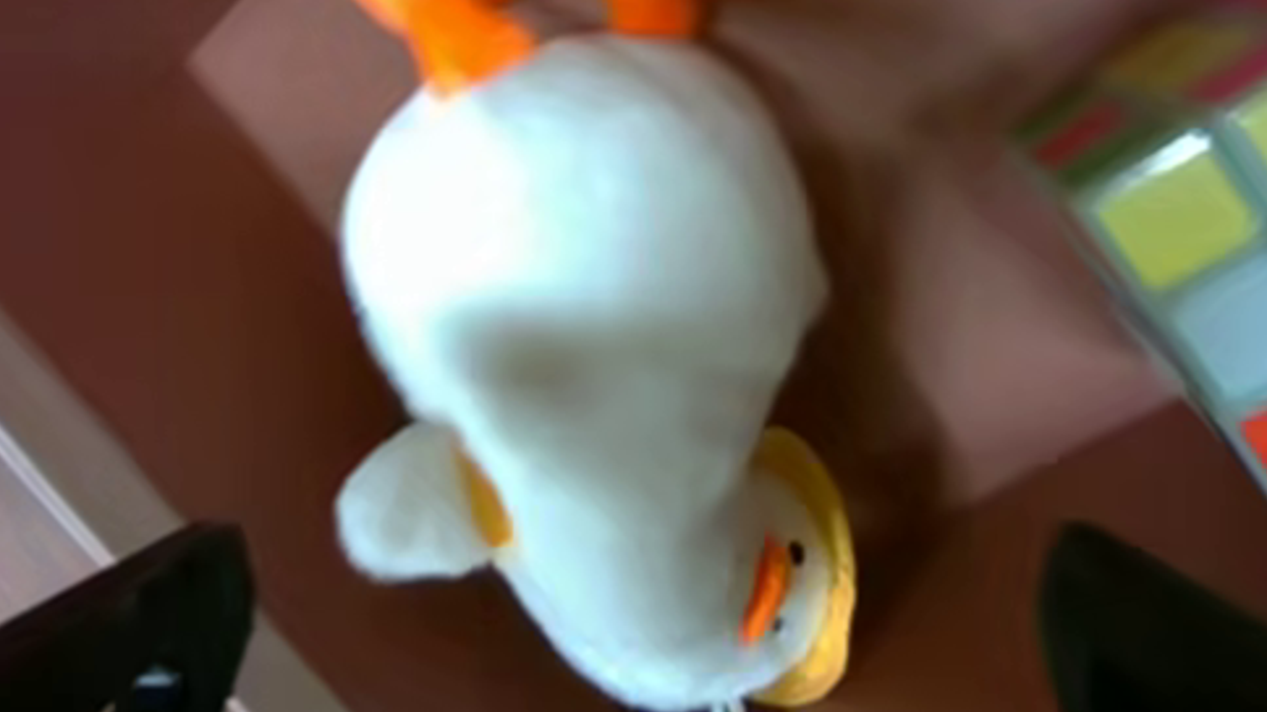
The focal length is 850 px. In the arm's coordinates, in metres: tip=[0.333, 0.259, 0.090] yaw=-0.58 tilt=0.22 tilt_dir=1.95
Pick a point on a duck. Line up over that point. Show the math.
Duck: pixel (582, 268)
Where the gripper would land: (674, 424)
Error right in the picture ≈ -0.014 m
Error up in the picture ≈ 0.025 m
Picture right, in the arm's axes = (cos(yaw), sin(yaw)) = (cos(-0.58), sin(-0.58)) = (0.836, -0.548)
Picture up, in the arm's axes = (-sin(yaw), cos(yaw)) = (0.548, 0.836)
Move = error right × picture right + error up × picture up = -0.014 × (0.836, -0.548) + 0.025 × (0.548, 0.836) = (0.002, 0.029) m
Target = tip + move = (0.333, 0.259) + (0.002, 0.029) = (0.335, 0.288) m
Distance to move = √(0.002² + 0.029²) = 0.029 m
Lined up to begin with (within 0.02 m)? 0.029 ≥ 0.02, so no
